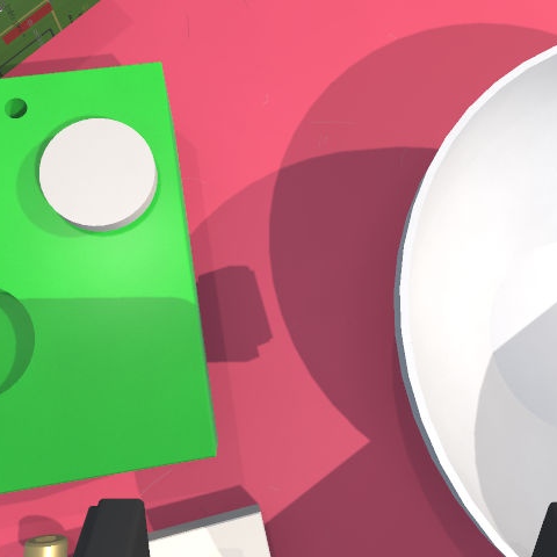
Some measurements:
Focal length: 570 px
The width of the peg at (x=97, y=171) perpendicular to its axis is 3.8 centimeters.
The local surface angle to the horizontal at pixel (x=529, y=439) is 32 deg.
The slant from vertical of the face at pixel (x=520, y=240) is 58 deg.
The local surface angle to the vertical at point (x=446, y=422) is 41 deg.
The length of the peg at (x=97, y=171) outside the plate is 0.7 centimeters.
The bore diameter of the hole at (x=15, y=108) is 0.8 centimeters.
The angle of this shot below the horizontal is 78 deg.
